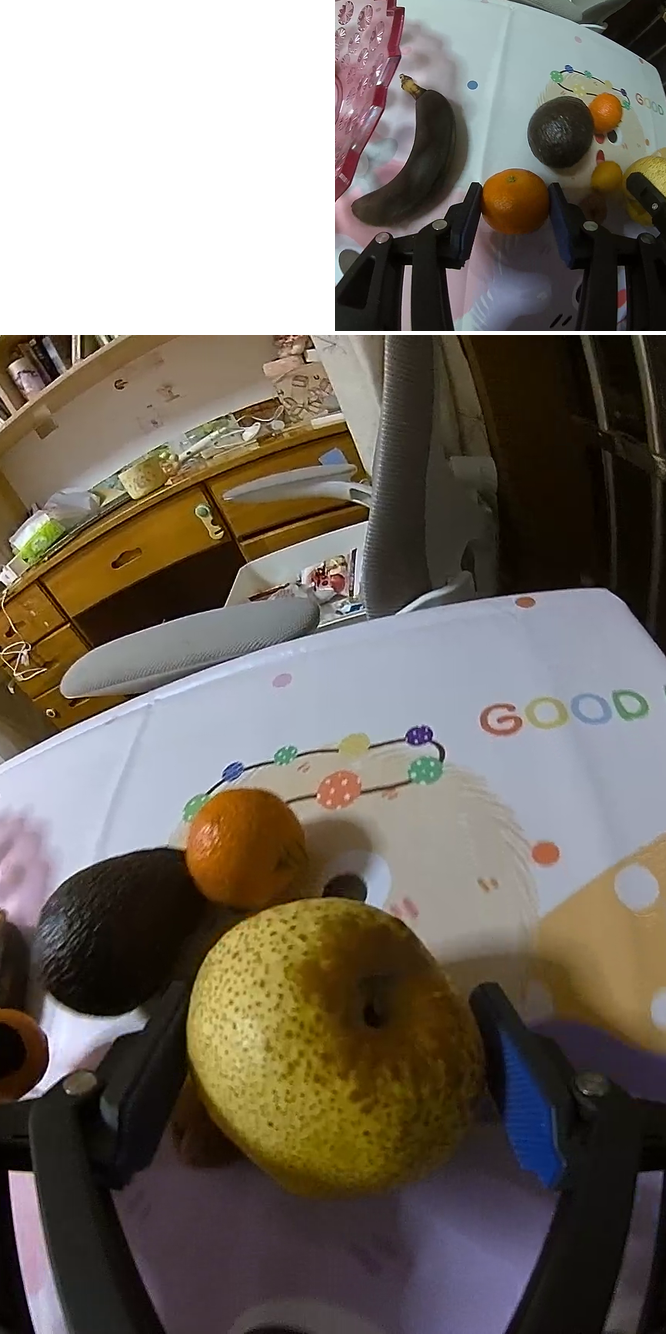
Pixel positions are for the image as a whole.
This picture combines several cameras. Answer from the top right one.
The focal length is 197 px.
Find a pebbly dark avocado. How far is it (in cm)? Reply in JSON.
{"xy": [559, 132], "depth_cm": 14.6}
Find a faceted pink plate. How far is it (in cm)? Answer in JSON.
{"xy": [362, 28], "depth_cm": 13.7}
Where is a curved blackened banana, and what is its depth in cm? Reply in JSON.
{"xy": [417, 159], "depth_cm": 13.4}
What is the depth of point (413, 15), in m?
0.198
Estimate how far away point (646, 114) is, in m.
0.257
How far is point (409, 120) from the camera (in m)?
0.165
